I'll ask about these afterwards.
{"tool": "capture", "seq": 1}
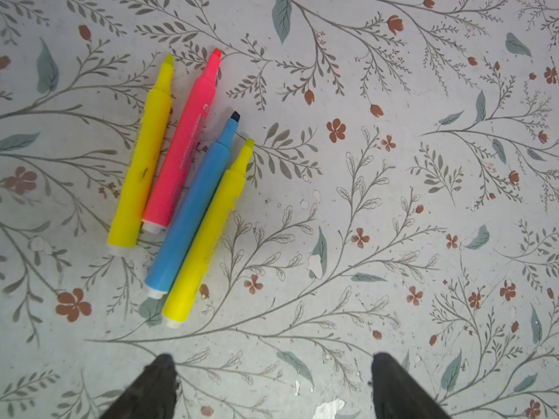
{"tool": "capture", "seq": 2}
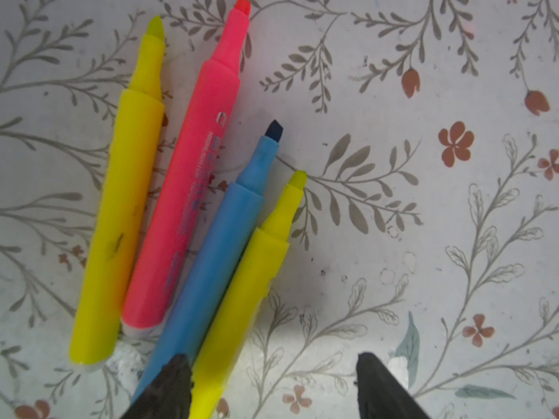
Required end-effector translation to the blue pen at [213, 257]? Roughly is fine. 2cm left / 3cm up / 2cm forward
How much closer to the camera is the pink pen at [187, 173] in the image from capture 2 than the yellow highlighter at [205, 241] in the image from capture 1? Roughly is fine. 7cm
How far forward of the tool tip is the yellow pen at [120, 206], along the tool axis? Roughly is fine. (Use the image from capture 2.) 3cm
